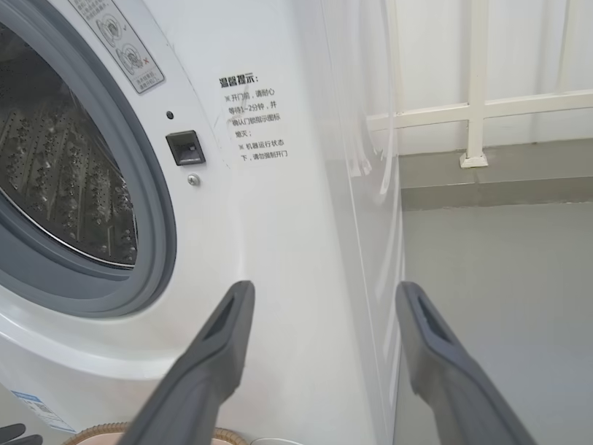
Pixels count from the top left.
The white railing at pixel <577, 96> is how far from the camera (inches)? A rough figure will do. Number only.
32
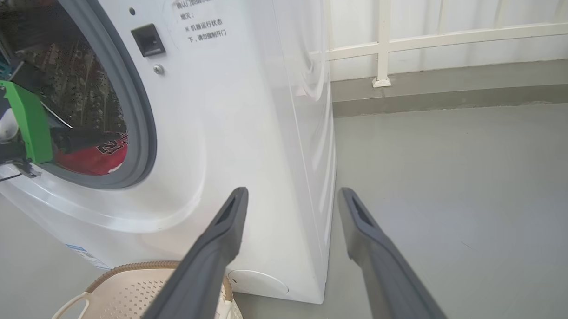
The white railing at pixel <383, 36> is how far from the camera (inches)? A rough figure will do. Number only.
31
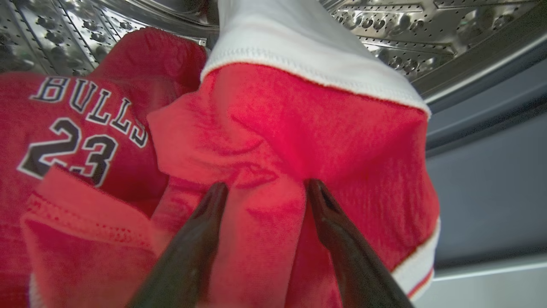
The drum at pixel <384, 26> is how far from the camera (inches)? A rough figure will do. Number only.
10
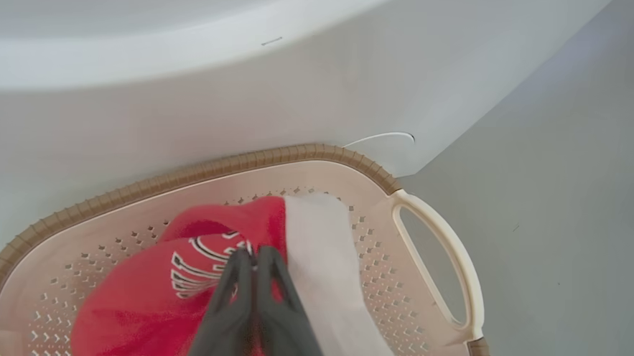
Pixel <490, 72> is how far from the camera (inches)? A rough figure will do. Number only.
11
